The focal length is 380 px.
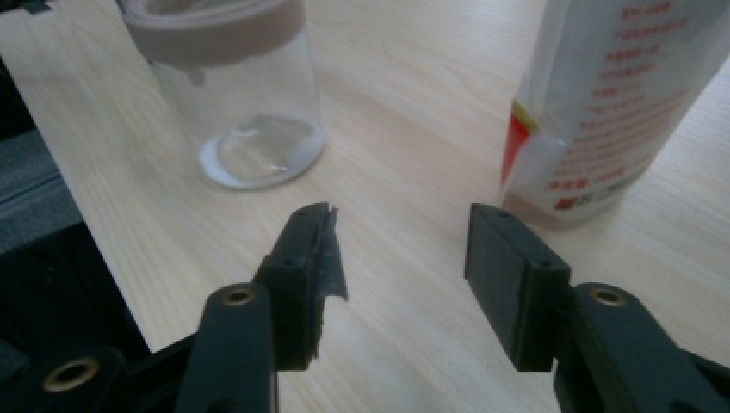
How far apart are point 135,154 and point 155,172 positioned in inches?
1.16

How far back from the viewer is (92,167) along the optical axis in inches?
9.46

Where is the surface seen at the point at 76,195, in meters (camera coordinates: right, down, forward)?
(-0.174, -0.007, 0.224)

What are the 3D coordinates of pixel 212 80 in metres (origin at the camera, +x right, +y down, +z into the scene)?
(-0.068, -0.057, 0.167)

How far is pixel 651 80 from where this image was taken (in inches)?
4.71

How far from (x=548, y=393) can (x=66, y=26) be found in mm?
521

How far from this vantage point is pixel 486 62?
0.300m

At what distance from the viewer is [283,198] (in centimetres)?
21.3

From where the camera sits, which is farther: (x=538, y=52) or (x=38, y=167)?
(x=38, y=167)

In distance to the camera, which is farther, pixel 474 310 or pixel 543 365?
pixel 474 310

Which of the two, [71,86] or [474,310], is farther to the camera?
[71,86]

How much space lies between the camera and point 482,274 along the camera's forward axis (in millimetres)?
91

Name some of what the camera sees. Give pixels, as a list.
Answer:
- clear glass jar (250, 110)

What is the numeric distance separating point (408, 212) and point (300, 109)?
0.080m

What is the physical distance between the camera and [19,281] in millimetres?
323

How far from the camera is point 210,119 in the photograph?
0.611 feet

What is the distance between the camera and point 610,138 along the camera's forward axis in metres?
0.136

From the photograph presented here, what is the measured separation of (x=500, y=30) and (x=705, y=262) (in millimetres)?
248
